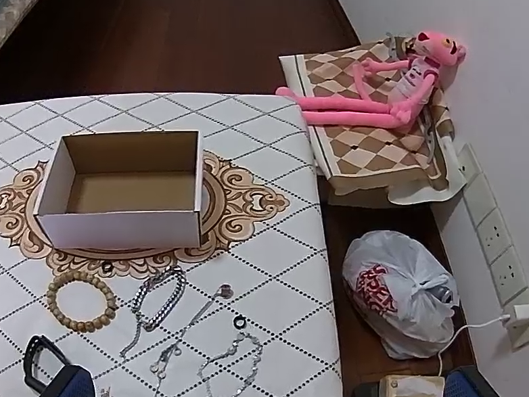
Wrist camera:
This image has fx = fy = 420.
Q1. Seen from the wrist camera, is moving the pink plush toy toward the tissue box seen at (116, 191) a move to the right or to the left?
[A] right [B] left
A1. B

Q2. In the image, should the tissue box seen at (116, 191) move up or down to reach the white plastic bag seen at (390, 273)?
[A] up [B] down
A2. B

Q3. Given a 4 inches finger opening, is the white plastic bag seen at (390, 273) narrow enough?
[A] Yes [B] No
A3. B

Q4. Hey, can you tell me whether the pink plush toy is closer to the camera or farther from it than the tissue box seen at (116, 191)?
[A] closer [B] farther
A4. B

